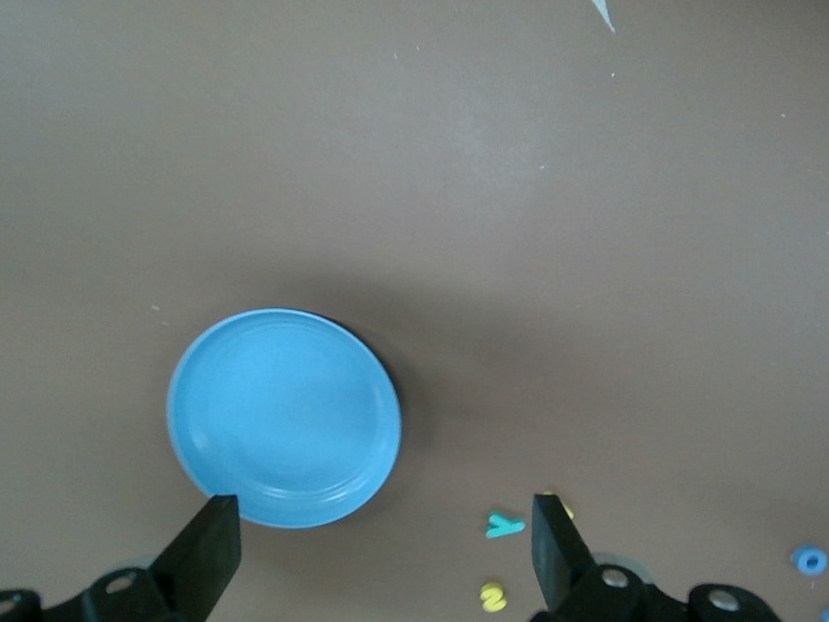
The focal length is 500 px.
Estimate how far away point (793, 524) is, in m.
0.449
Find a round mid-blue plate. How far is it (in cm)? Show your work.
Location: (283, 407)
Opposite edges: (183, 354), (385, 479)
Size in pixels = √((385 - 183)² + (479 - 354)²) = 238 px
True size ≈ 20.0 cm
Depth = focal length · true size / size in pixels = 500 · 20.0 / 238 = 42.0 cm
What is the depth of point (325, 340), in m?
0.423
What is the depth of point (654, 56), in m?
0.373
